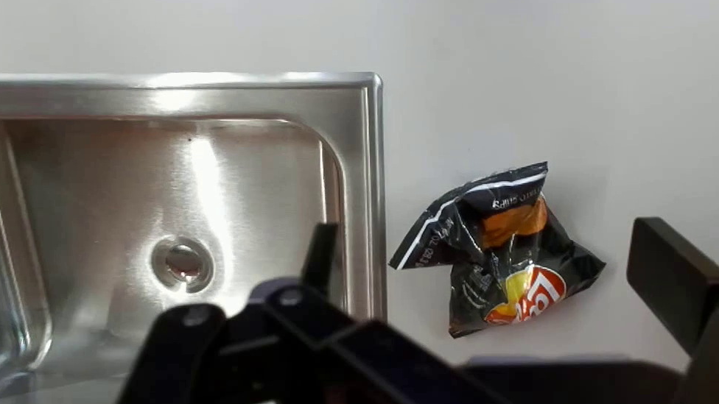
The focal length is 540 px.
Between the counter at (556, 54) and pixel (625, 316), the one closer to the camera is the counter at (556, 54).
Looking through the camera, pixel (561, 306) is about 42.1 cm away.
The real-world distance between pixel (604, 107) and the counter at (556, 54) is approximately 5.0 cm.
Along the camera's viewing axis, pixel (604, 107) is 36.4 cm out.
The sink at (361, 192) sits 40.5 cm from the camera.
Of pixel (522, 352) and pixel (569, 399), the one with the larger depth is pixel (522, 352).
